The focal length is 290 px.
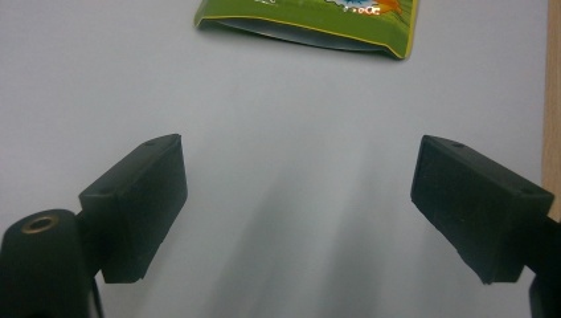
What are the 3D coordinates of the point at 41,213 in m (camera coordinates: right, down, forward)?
(-0.055, 0.013, 0.066)

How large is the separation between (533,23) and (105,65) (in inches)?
11.56

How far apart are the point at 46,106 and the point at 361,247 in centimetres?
19.8

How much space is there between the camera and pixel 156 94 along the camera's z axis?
176 millimetres

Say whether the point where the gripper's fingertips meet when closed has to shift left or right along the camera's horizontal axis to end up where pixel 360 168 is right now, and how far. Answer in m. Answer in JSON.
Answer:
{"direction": "right", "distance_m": 0.035}

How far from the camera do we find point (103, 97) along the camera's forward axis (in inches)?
6.94

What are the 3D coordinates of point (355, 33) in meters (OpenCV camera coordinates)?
(0.045, -0.076, 0.174)

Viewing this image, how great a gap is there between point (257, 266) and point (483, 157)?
0.297 ft

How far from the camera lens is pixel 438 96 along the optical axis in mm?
166

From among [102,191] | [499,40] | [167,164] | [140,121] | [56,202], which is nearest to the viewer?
[102,191]

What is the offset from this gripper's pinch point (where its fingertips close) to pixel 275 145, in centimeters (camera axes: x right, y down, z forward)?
(-0.7, -0.3, 4.5)

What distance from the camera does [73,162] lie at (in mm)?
152

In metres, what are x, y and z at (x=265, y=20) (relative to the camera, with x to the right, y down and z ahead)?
(-0.010, -0.087, 0.180)

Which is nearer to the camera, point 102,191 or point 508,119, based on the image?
point 102,191

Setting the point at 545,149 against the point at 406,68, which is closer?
the point at 545,149

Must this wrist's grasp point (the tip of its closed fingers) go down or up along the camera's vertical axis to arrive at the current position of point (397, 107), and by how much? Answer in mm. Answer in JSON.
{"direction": "up", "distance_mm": 24}

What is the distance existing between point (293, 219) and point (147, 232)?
0.069m

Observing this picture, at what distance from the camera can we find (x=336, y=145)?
15.1 cm

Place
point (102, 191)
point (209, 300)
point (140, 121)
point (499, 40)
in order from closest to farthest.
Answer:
1. point (102, 191)
2. point (209, 300)
3. point (140, 121)
4. point (499, 40)

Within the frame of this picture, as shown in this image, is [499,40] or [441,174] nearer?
[441,174]

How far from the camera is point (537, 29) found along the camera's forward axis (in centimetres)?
19.3

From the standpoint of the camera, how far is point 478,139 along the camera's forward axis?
0.149 m

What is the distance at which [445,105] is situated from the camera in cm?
16.2

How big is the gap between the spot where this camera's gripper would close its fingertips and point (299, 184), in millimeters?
37

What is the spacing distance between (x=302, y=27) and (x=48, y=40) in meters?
0.187

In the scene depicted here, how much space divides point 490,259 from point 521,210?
0.015 m

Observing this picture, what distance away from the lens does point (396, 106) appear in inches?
6.42
